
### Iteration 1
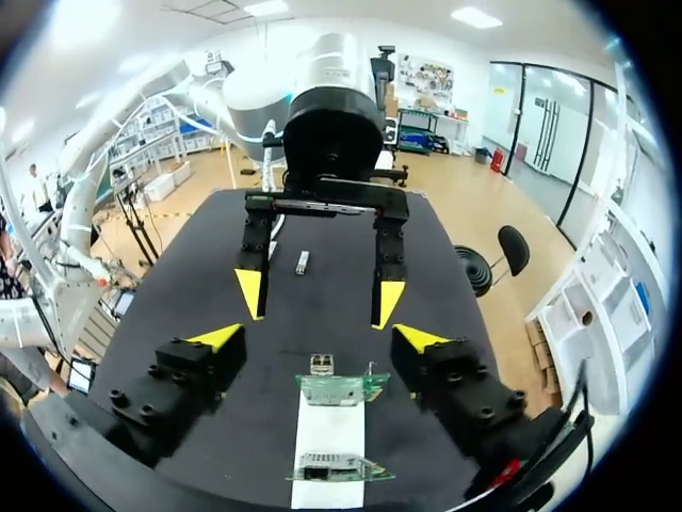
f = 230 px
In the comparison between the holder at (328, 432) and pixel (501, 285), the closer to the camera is the holder at (328, 432).

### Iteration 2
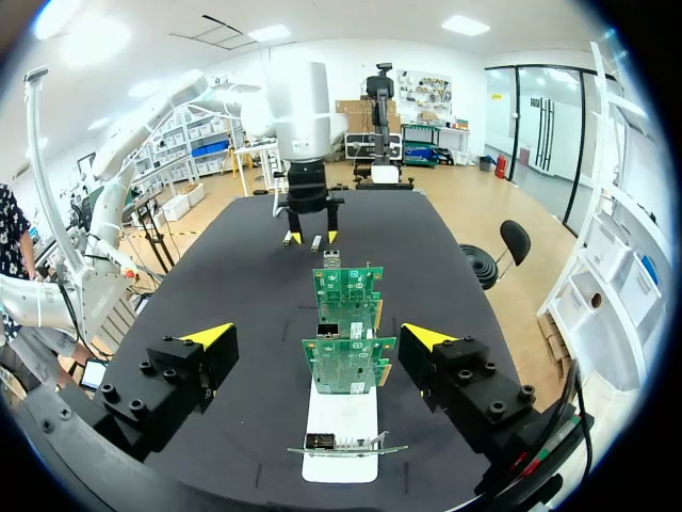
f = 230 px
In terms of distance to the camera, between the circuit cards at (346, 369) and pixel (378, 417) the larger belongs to pixel (378, 417).
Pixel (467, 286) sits 34.7 centimetres from the camera.
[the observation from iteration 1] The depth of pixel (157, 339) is 27.9 centimetres.

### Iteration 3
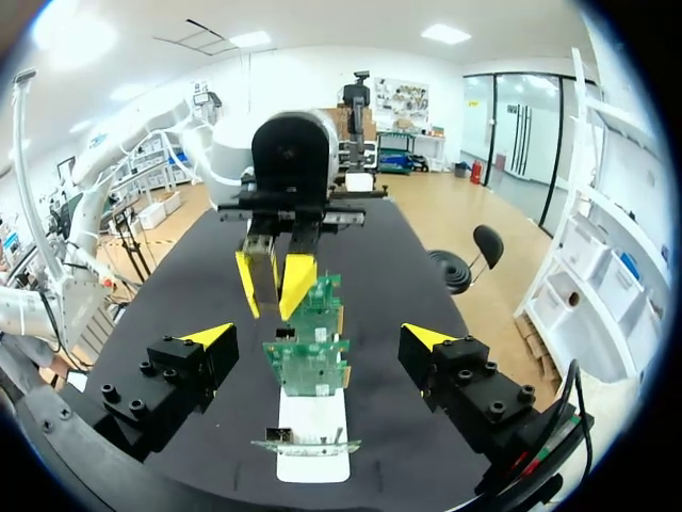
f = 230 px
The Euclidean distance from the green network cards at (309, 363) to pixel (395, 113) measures 453.6 centimetres.
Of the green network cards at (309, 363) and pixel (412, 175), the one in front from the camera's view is the green network cards at (309, 363).
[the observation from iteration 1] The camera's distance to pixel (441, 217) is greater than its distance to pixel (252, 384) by 165.4 centimetres.
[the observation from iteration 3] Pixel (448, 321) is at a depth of 32.4 centimetres.
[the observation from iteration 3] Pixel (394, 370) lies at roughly 26.6 centimetres from the camera.
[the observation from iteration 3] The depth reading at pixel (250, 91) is 323.9 centimetres.
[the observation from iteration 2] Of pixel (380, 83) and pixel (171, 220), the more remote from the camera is pixel (171, 220).
